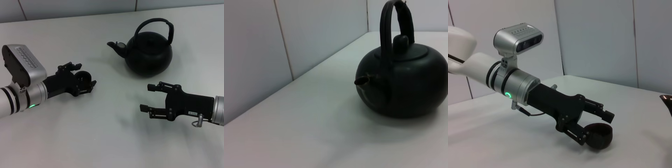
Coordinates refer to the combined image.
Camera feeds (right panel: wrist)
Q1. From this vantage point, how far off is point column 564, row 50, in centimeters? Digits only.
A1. 93.0

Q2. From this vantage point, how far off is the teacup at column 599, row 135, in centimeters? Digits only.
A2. 33.7

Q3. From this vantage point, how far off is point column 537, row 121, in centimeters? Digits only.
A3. 50.1

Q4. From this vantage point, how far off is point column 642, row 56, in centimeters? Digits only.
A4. 63.0

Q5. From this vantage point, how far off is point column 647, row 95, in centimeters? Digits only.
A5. 57.5

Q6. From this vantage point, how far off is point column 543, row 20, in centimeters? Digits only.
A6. 87.8

